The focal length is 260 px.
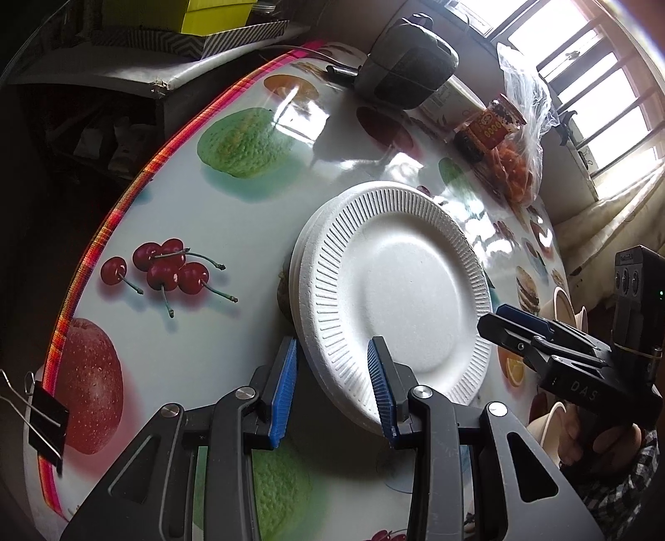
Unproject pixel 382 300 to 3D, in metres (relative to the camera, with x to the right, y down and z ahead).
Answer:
(0.033, 0.013, 0.157)

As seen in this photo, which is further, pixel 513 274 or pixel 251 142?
pixel 513 274

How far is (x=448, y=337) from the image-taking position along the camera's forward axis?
0.574ft

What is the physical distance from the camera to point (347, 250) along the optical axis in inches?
5.88

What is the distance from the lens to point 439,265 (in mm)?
191

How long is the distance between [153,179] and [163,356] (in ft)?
0.383

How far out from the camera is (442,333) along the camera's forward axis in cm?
17.3

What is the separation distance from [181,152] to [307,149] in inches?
4.14

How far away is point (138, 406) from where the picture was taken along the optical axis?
92mm

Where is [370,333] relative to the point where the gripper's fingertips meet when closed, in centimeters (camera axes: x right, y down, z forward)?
(2.4, -0.3, 1.6)

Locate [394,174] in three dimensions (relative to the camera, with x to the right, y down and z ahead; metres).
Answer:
(0.064, -0.106, 0.237)

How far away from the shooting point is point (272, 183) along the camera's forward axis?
0.560 ft

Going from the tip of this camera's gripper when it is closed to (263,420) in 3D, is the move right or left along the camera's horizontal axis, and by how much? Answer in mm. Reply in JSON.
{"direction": "left", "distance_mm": 21}

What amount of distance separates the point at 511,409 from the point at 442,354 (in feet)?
0.514

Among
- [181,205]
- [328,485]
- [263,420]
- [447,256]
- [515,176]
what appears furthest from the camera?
[515,176]

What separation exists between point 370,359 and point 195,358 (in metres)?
0.089

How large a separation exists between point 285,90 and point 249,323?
0.242 meters

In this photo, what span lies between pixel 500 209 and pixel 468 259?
24.4 cm

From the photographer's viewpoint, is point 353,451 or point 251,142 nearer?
point 353,451

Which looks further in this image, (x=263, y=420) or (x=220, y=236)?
(x=220, y=236)

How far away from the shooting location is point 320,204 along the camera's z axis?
0.599 ft

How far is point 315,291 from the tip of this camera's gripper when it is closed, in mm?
29

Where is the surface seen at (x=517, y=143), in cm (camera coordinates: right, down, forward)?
(35.2, -25.4, 33.4)

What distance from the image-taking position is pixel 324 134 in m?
0.215

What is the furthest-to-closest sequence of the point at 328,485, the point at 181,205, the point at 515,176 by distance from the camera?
the point at 515,176, the point at 181,205, the point at 328,485

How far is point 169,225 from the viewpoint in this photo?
0.130 meters

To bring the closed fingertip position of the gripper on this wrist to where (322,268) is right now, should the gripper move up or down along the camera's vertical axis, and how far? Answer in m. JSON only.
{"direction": "up", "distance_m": 0.040}
